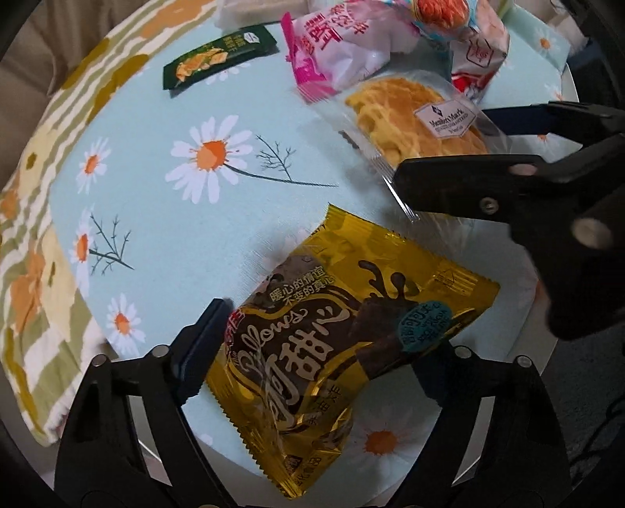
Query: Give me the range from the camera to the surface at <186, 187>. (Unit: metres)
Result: The depth is 0.132 m.
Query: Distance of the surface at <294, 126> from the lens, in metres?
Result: Close to 0.138 m.
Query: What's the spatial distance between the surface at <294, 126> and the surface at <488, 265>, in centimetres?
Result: Approximately 14.9 cm.
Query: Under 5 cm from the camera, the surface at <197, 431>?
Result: No.
